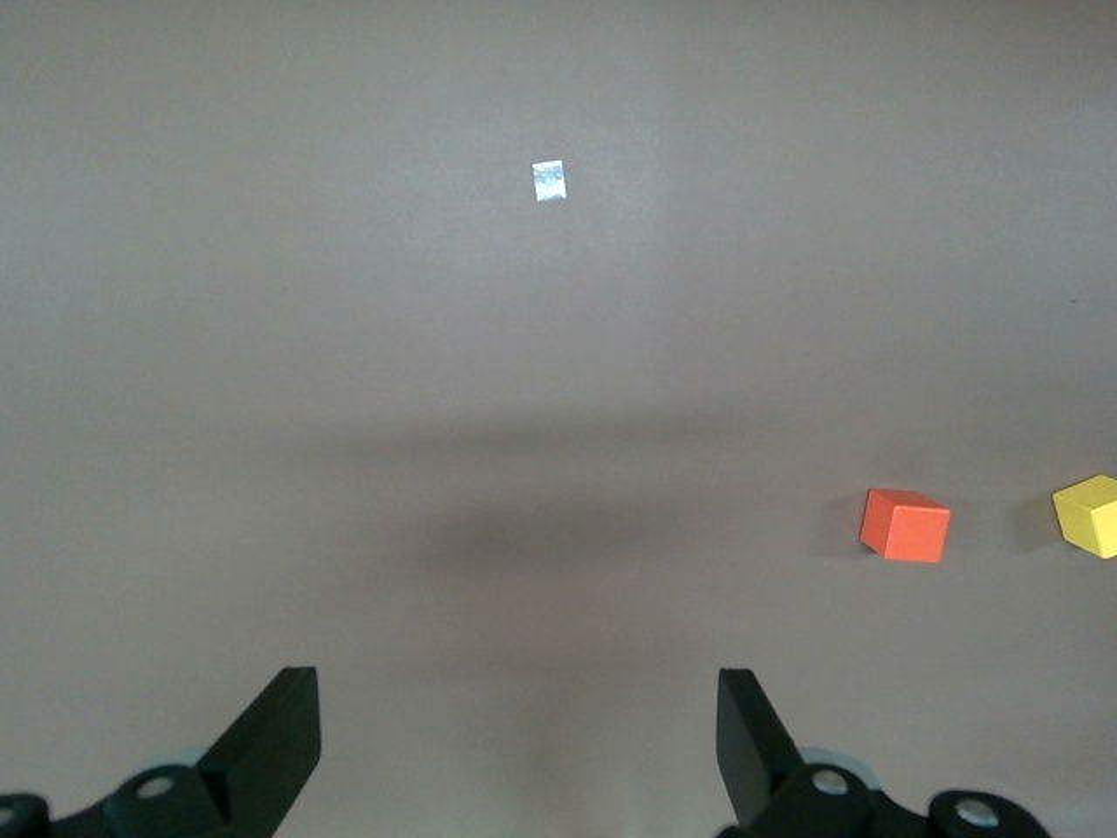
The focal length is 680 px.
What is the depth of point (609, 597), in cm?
62.8
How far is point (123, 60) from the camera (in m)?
0.518
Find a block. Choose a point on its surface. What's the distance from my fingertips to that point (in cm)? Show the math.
Where the fingertips would meet: at (521, 682), depth: about 16.4 cm
Block: at (904, 524), depth: about 57.1 cm
Forward = object depth - fingertip depth = 57.1 - 16.4 = 40.7 cm
Right of the fingertips: about 30.0 cm
Down from the fingertips: about 2.1 cm
Total distance = sqrt(forward^2 + right^2 + down^2) = sqrt(40.7^2 + 30.0^2 + 2.1^2) = 50.6 cm
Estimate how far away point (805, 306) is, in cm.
57.8
